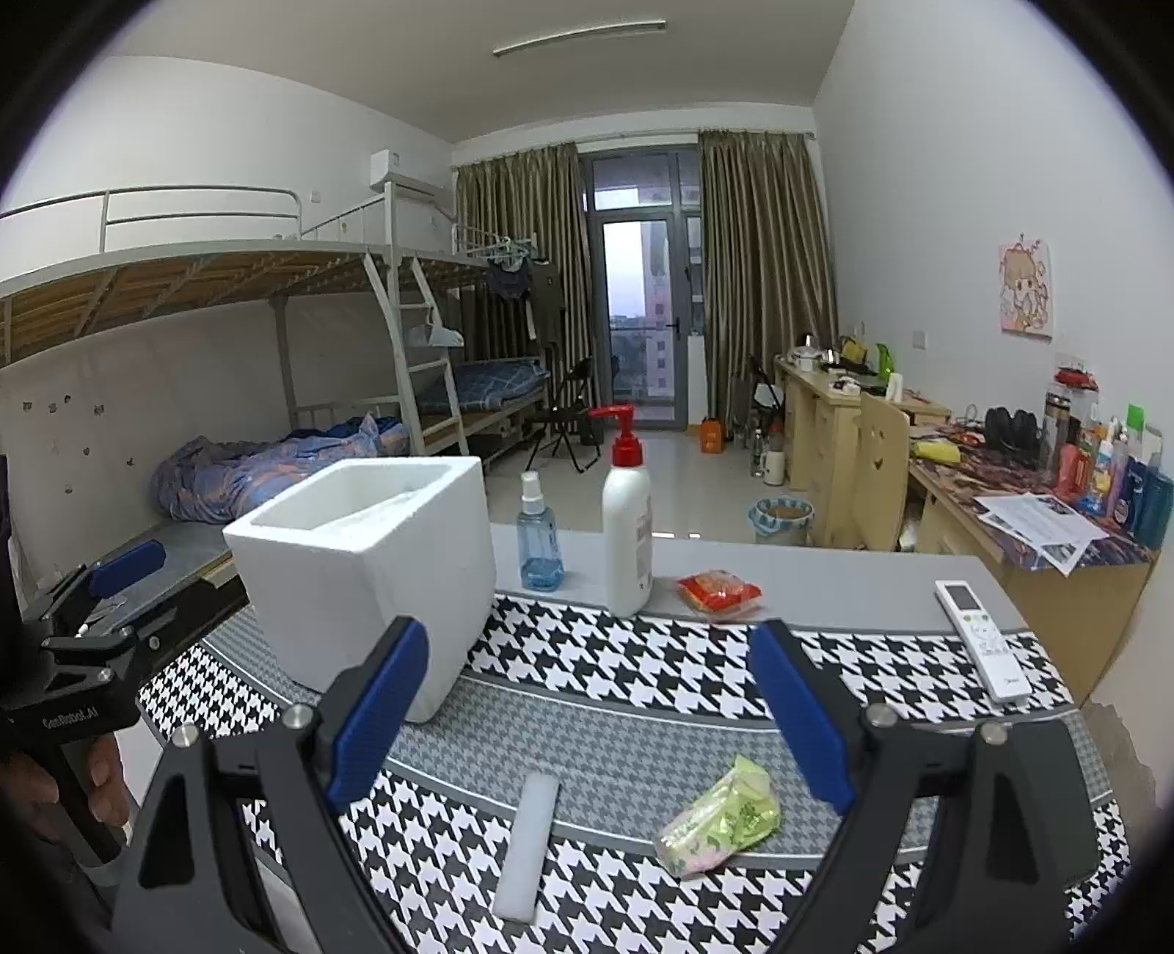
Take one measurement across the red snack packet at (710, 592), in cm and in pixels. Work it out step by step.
Real size ~ 7.9 cm
Opposite edges: (680, 595), (759, 588)
Size in pixels = sqrt((759 - 680)**2 + (595 - 588)**2) = 79 px
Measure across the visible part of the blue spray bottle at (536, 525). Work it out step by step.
Real size ~ 13.3 cm
Opposite edges: (531, 469), (543, 590)
Size in pixels = sqrt((543 - 531)**2 + (590 - 469)**2) = 122 px
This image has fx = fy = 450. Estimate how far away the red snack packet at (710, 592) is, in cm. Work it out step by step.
Distance = focal length * real size / size in pixels = 450 * 7.9 / 79 = 45.0 cm
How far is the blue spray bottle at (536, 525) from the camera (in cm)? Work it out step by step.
Distance = focal length * real size / size in pixels = 450 * 13.3 / 122 = 49.1 cm
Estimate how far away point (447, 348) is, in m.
2.117
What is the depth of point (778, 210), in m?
2.895
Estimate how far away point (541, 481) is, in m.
2.974
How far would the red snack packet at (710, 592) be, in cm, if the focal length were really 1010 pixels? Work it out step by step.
Distance = focal length * real size / size in pixels = 1010 * 7.9 / 79 = 101.0 cm
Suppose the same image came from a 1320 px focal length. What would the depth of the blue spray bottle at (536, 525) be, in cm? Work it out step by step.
Distance = focal length * real size / size in pixels = 1320 * 13.3 / 122 = 143.9 cm
